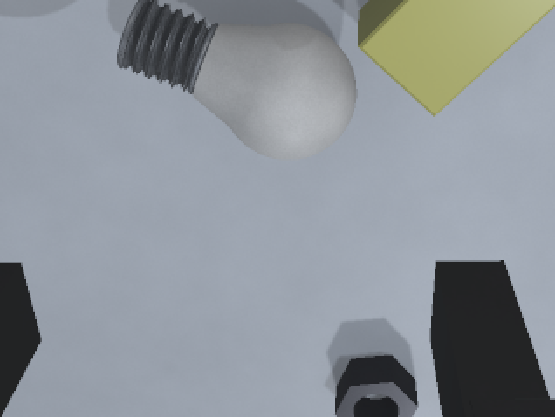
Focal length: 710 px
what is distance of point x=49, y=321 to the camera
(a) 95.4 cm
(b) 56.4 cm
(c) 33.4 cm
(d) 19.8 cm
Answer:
(c) 33.4 cm
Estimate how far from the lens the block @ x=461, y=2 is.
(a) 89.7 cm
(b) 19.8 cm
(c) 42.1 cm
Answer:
(b) 19.8 cm
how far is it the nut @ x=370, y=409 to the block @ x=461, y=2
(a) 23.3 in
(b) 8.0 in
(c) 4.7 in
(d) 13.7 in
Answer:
(b) 8.0 in
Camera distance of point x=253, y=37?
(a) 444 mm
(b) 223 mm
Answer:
(b) 223 mm
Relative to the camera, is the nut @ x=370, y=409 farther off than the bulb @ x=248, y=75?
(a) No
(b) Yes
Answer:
(b) Yes
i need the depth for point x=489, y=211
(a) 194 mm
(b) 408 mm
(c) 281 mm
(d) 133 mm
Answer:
(c) 281 mm
